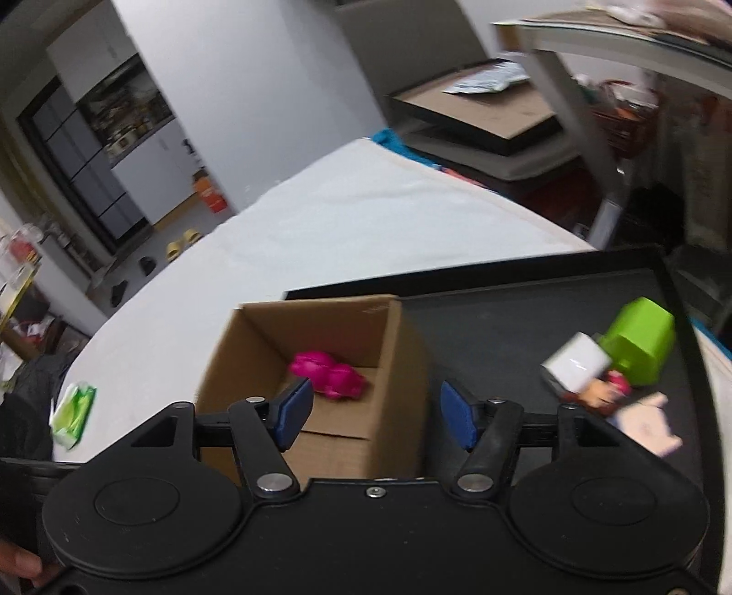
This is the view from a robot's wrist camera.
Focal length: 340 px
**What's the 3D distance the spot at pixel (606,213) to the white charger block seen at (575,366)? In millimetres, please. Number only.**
472

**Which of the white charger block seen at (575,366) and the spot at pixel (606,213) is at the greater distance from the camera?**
spot at pixel (606,213)

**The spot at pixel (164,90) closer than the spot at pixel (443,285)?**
No.

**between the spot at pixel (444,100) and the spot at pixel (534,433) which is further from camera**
spot at pixel (444,100)

